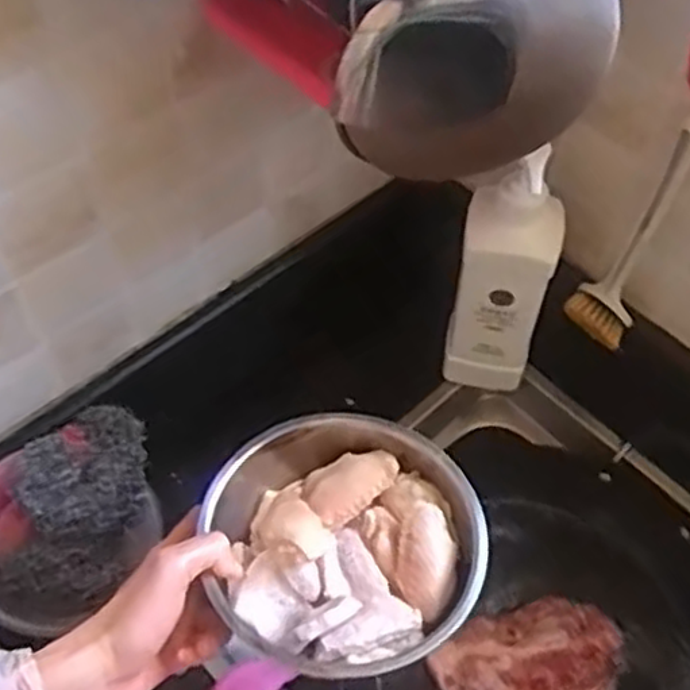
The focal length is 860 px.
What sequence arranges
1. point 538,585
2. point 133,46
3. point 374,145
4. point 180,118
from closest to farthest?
point 374,145, point 133,46, point 180,118, point 538,585

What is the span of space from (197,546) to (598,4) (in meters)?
0.369

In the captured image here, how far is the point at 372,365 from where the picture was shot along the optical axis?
864 millimetres

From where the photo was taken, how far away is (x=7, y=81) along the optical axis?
498mm

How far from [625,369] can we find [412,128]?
491 mm

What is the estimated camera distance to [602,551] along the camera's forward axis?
820 millimetres

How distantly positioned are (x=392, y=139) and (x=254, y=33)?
0.116 m

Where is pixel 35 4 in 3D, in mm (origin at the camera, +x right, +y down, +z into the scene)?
(-170, -188, 483)

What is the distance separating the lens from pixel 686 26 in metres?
0.602

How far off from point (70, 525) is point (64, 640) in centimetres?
16.5

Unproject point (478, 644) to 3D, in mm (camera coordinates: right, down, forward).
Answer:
(117, 262, 751)

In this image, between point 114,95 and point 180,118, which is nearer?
point 114,95

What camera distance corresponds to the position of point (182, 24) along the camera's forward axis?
0.558 metres

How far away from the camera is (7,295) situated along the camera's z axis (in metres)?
0.612

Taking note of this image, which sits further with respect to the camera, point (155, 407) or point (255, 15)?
point (155, 407)

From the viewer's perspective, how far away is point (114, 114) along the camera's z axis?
1.885ft

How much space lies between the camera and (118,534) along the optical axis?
657 millimetres

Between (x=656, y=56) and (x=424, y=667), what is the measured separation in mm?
539

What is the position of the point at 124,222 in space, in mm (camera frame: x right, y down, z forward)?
(-162, -91, 645)

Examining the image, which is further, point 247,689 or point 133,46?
point 247,689

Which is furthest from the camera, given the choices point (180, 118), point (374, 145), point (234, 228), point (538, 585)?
point (538, 585)

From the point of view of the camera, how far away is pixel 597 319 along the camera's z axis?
2.510ft

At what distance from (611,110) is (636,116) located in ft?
0.080
